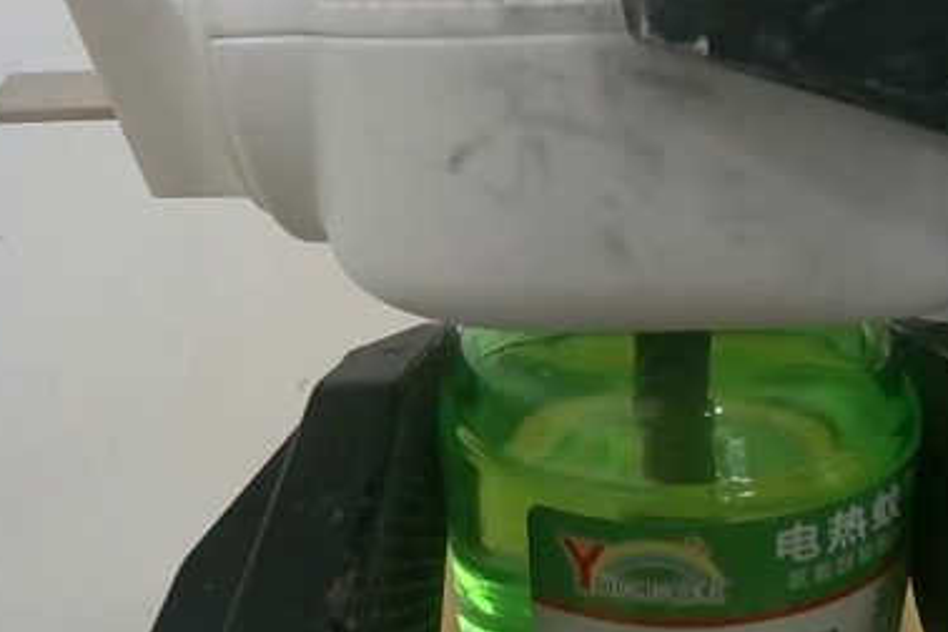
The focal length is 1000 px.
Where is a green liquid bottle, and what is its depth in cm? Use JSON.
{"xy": [670, 525], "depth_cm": 6.9}
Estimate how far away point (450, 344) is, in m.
0.086
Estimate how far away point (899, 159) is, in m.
0.057
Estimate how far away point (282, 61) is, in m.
0.061
